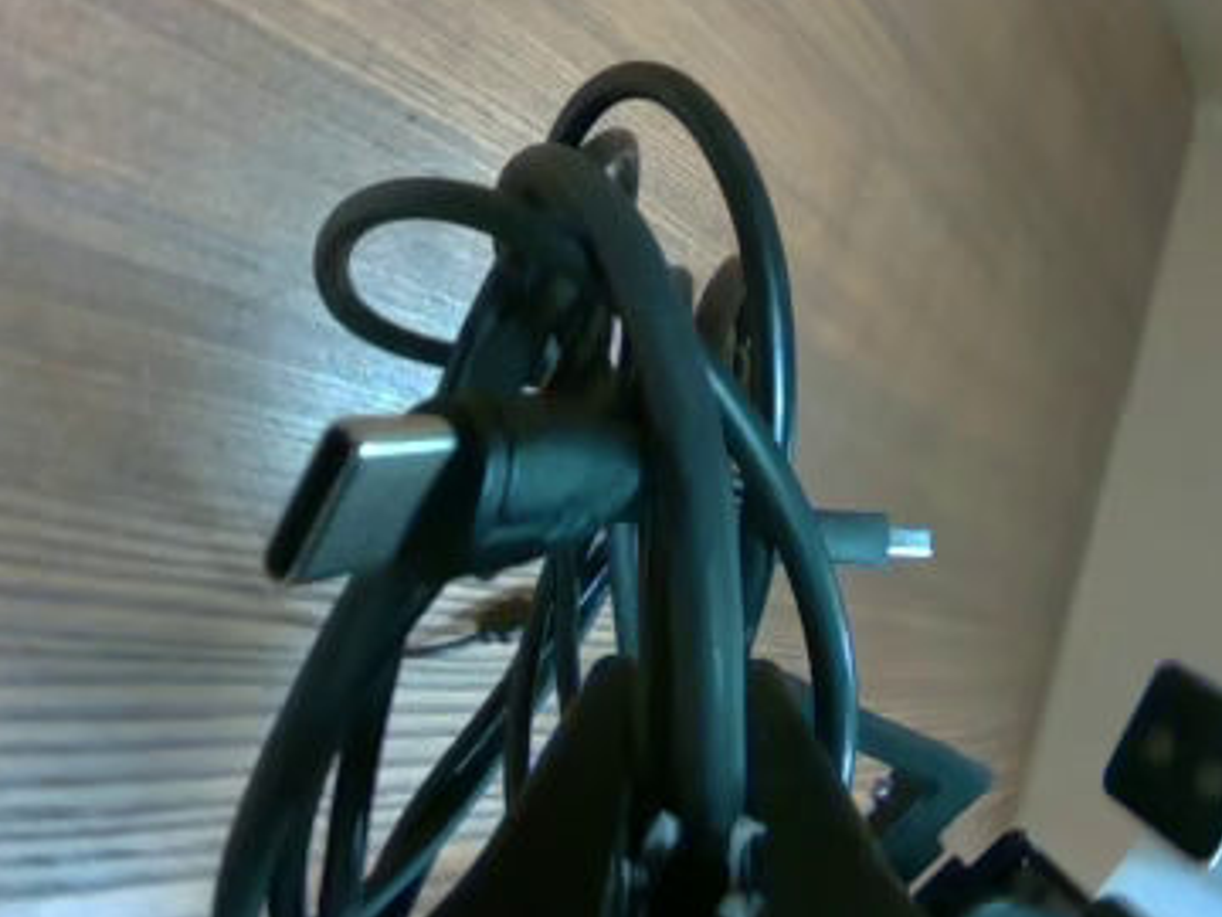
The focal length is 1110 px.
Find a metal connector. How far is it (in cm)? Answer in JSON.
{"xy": [378, 460], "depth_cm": 8.5}
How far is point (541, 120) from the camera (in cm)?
35.5
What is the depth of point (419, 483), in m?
0.088
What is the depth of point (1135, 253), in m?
0.928
